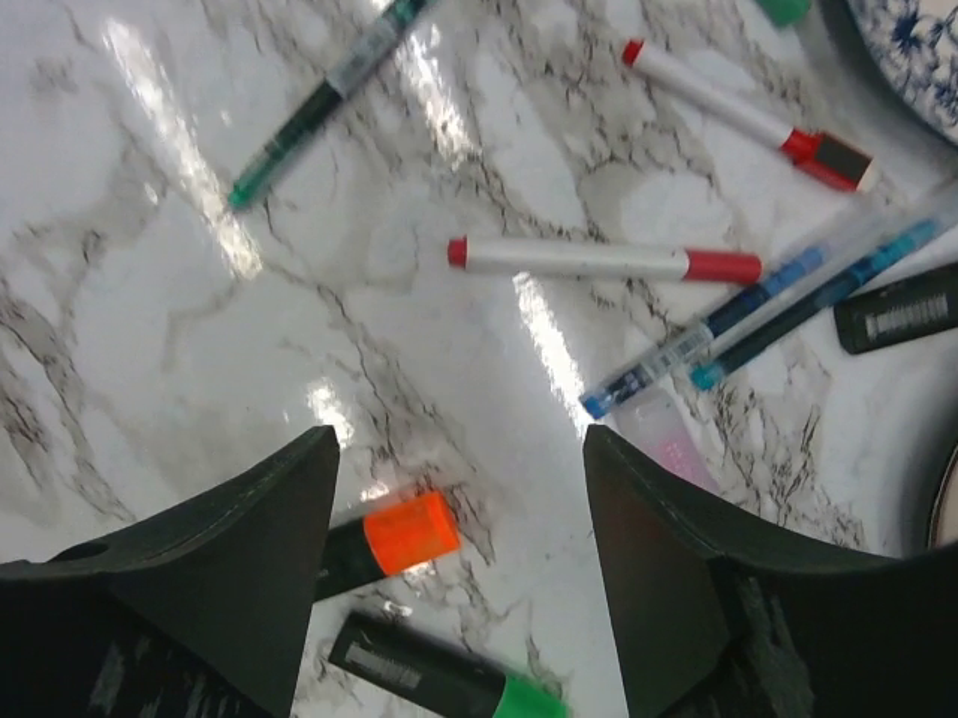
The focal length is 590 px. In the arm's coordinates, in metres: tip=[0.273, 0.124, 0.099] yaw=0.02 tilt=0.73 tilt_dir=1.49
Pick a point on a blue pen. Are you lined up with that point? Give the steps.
Blue pen: pixel (686, 347)
Going straight down, the gripper lands at: (448, 378)
Gap right in the picture: about 0.094 m
Gap up in the picture: about 0.012 m
Picture right, in the arm's axes = (cos(yaw), sin(yaw)) = (cos(0.02), sin(0.02)) = (1.000, 0.020)
Picture up, in the arm's axes = (-sin(yaw), cos(yaw)) = (-0.020, 1.000)
Move = gap right * picture right + gap up * picture up = 0.094 * (1.000, 0.020) + 0.012 * (-0.020, 1.000) = (0.094, 0.014) m
New position = tip + move = (0.273, 0.124) + (0.094, 0.014) = (0.367, 0.138) m
Length of the move = sqrt(0.094^2 + 0.014^2) = 0.095 m
Lined up (within 0.02 m)? 0.095 >= 0.02, so no
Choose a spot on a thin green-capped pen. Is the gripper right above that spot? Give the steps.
Thin green-capped pen: pixel (380, 38)
Going straight down, the gripper lands at: (448, 378)
Gap right in the picture: about -0.022 m
Gap up in the picture: about 0.128 m
Picture right, in the arm's axes = (cos(yaw), sin(yaw)) = (cos(0.02), sin(0.02)) = (1.000, 0.020)
Picture up, in the arm's axes = (-sin(yaw), cos(yaw)) = (-0.020, 1.000)
Move = gap right * picture right + gap up * picture up = -0.022 * (1.000, 0.020) + 0.128 * (-0.020, 1.000) = (-0.025, 0.128) m
New position = tip + move = (0.273, 0.124) + (-0.025, 0.128) = (0.248, 0.252) m
Length of the move = sqrt((-0.025)^2 + 0.128^2) = 0.130 m
Lined up (within 0.02 m)? 0.130 >= 0.02, so no
